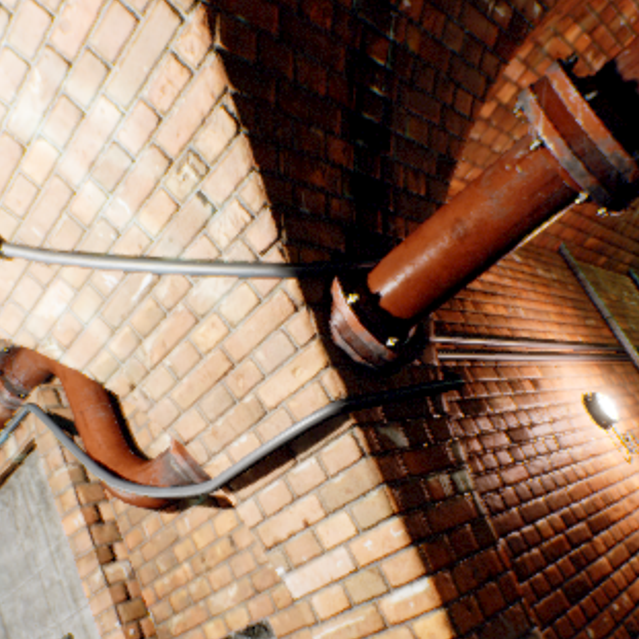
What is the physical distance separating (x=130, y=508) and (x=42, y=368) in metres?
0.87

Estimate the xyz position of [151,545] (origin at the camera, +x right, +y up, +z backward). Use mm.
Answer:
(-788, -1058, -2886)

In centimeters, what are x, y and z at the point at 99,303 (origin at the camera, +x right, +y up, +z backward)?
(-76, 5, -223)

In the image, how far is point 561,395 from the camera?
420 centimetres

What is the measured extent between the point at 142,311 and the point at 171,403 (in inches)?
13.3

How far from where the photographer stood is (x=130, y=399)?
7.67 ft

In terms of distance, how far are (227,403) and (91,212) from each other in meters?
0.75

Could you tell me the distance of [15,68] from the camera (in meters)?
1.91

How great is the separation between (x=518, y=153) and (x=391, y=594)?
1241 millimetres

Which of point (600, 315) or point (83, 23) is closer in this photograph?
point (83, 23)

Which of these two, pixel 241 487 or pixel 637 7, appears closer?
pixel 241 487

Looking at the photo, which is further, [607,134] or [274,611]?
[274,611]

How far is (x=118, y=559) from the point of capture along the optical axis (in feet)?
9.62

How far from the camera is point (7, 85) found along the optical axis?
6.35 ft

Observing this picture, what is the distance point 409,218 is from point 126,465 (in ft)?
5.11

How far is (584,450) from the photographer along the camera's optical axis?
3915 mm

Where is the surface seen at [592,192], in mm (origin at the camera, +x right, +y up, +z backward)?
(618, 276, -1639)

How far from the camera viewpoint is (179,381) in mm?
2217

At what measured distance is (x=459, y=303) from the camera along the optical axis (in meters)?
3.90

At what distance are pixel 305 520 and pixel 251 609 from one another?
724mm

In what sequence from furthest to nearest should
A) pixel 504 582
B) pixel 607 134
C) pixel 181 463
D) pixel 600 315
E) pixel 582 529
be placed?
1. pixel 600 315
2. pixel 582 529
3. pixel 181 463
4. pixel 504 582
5. pixel 607 134

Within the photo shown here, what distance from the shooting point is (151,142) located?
76.5 inches

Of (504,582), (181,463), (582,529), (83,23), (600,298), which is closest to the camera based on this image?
(83,23)
